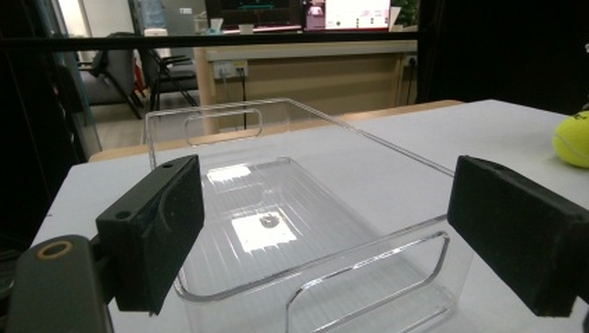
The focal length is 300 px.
Q1. Straight-line distance, the ball @ (573, 139) to the point at (117, 185)? Roughly is fine.
A1. Approx. 52 cm

Q2. How much further away from here is the point at (63, 172) than the ball @ (573, 139)? Roughly is fine.
A2. Approx. 81 cm

Q3. Identify whichever of the point at (502, 303) and the point at (442, 79) lies farther from the camera.
A3. The point at (442, 79)

Q4. Estimate the distance that separates the point at (442, 79) and the point at (275, 124). Roughly is fine.
A4. Approx. 106 cm

Q5. Give me the depth of the point at (117, 185). Roughly is fine.
A5. Approx. 34 cm

Q6. Find the distance between the point at (218, 269) and the camera. Roughly is fine.
A6. Approx. 22 cm

Q7. Estimate the real-world distance between the point at (510, 124) and the point at (63, 172). Roughly is fine.
A7. Approx. 142 cm

